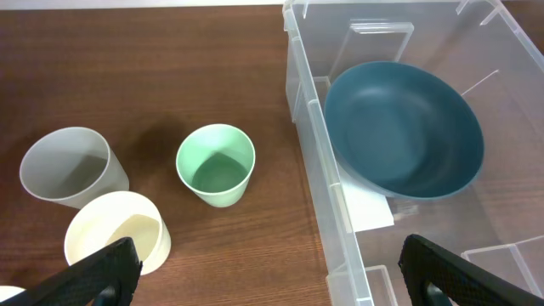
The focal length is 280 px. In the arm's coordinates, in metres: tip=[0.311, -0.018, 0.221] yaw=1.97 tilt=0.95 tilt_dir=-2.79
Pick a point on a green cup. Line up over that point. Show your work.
Green cup: pixel (216, 152)
Spot straight below the gripper: (256, 284)
Gap right in the picture ≈ -0.053 m
Gap up in the picture ≈ 0.140 m
Picture right, in the arm's axes = (cos(yaw), sin(yaw)) = (cos(1.97), sin(1.97)) = (-0.389, 0.921)
Picture up, in the arm's axes = (-sin(yaw), cos(yaw)) = (-0.921, -0.389)
Move = gap right × picture right + gap up × picture up = -0.053 × (-0.389, 0.921) + 0.140 × (-0.921, -0.389) = (-0.108, -0.103) m
Goal = tip + move = (0.311, -0.018) + (-0.108, -0.103) = (0.203, -0.121) m
Distance to move = √((-0.108)² + (-0.103)²) = 0.149 m
Lined up already (within 0.02 m)? 0.149 ≥ 0.02, so no
